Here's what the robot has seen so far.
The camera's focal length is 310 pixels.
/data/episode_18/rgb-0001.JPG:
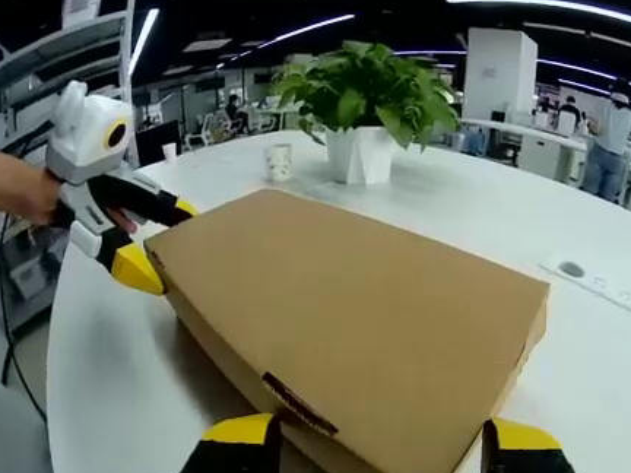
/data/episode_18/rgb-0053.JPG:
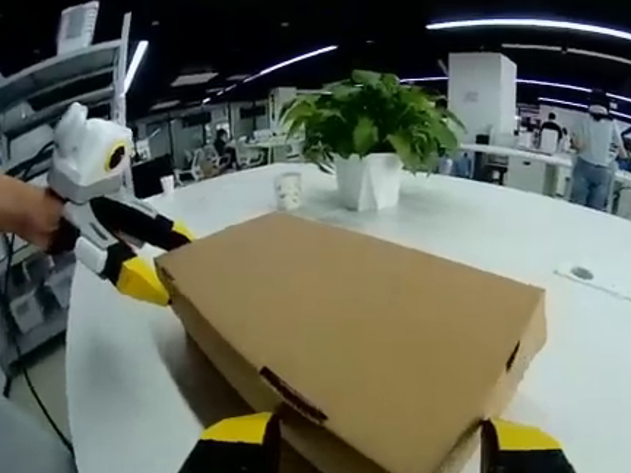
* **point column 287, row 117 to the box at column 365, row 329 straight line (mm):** 593
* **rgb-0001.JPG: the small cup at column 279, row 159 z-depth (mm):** 695
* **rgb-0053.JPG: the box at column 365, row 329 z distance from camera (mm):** 129
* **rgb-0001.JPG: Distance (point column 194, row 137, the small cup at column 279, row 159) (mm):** 4664
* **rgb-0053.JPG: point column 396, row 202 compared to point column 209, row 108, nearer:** point column 396, row 202
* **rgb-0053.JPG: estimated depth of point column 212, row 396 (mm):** 222
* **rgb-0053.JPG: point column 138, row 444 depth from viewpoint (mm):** 172
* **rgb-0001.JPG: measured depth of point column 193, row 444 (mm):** 170
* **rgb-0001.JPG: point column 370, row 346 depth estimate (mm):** 118
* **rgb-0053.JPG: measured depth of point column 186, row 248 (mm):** 239
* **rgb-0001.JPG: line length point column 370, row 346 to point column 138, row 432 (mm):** 204
